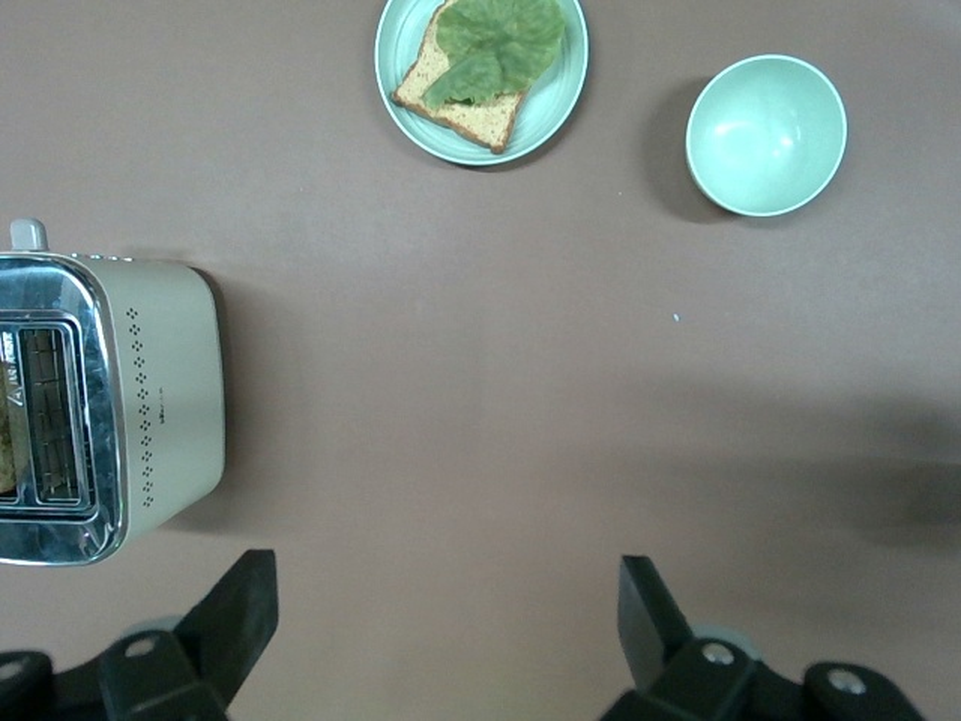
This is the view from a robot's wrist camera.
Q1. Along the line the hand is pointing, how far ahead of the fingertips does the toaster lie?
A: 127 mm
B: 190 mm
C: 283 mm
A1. C

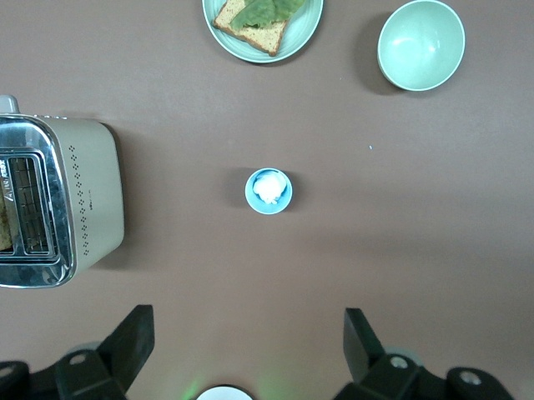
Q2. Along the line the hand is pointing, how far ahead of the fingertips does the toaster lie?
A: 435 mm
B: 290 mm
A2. B

